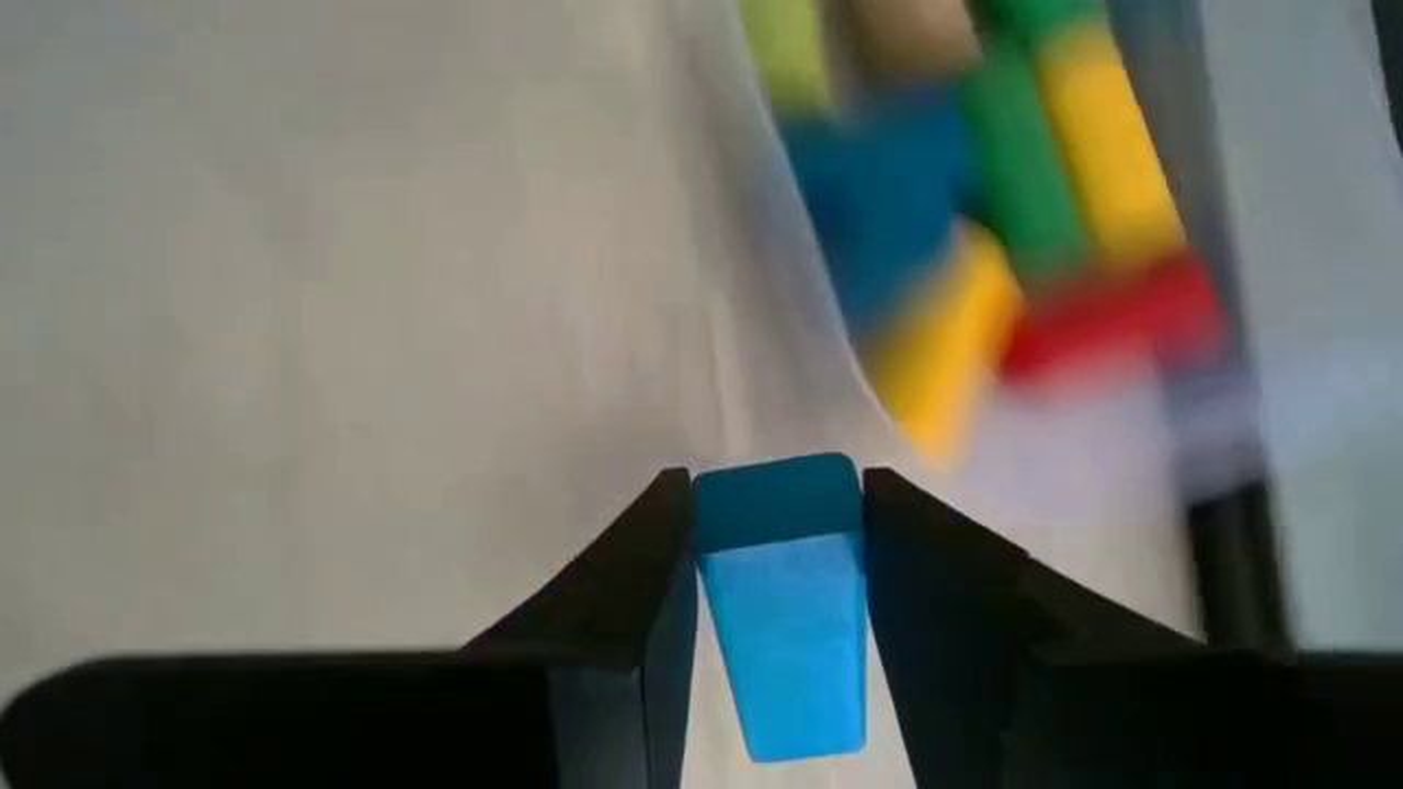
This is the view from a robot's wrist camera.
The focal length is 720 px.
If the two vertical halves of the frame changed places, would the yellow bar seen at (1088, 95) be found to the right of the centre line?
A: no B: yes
A

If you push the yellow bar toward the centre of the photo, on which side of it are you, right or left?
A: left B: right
B

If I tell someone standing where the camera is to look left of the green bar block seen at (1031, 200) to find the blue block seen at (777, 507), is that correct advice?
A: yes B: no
A

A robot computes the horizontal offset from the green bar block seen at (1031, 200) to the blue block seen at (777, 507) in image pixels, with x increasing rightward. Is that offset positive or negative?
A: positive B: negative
B

